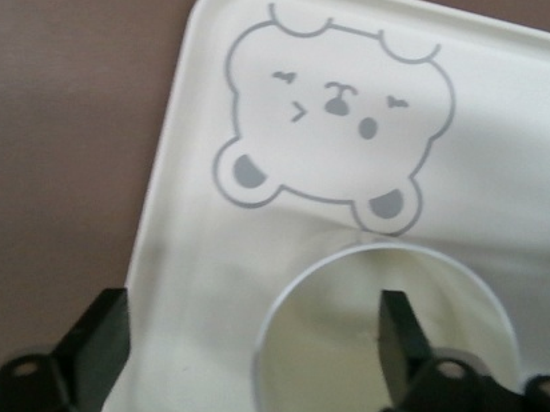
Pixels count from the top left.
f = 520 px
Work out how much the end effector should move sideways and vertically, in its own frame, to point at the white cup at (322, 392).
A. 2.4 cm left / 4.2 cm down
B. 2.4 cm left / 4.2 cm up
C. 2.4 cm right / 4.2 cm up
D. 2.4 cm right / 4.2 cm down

D. 2.4 cm right / 4.2 cm down

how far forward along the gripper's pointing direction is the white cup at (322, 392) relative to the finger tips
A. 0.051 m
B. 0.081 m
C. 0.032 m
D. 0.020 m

C. 0.032 m

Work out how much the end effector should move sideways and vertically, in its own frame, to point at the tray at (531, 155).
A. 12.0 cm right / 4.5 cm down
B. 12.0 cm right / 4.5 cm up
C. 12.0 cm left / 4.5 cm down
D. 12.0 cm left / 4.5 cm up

B. 12.0 cm right / 4.5 cm up

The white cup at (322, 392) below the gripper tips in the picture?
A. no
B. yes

B. yes

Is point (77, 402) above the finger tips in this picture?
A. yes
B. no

B. no

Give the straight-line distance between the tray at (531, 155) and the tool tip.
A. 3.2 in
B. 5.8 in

B. 5.8 in

